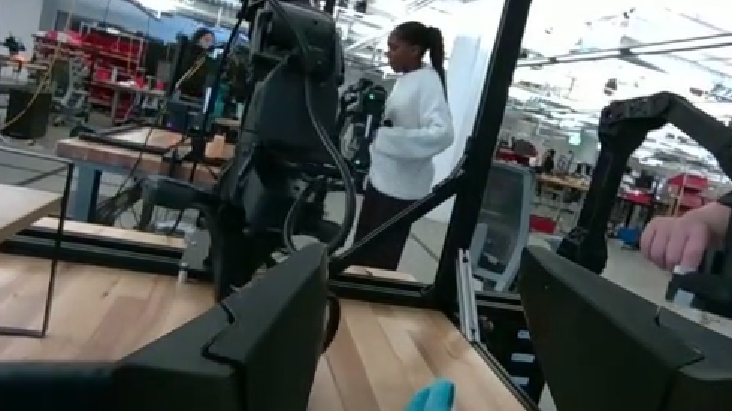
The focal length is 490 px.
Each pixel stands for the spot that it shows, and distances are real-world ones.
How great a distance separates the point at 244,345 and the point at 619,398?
53 millimetres

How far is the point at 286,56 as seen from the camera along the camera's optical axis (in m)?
0.41

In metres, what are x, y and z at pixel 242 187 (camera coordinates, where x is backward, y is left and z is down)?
(-0.424, 0.106, -0.016)

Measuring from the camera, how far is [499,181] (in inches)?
102.57

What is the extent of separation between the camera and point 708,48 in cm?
422.6

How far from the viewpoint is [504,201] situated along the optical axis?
8.472ft

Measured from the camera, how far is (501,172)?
2599 millimetres

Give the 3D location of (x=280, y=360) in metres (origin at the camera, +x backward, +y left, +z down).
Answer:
(-0.072, 0.012, 0.023)

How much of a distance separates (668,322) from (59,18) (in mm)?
5917

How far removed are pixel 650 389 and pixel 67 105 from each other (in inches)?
223.52

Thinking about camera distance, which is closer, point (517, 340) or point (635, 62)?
point (517, 340)

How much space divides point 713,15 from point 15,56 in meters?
6.50

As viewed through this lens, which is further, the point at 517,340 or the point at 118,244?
the point at 517,340

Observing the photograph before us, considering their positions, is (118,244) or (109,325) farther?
(118,244)

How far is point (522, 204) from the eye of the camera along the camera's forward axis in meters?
2.52

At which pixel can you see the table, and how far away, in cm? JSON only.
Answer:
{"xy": [386, 359], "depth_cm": 61.1}

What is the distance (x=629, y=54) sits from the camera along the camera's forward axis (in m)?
4.66

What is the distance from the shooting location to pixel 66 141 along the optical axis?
1653 mm
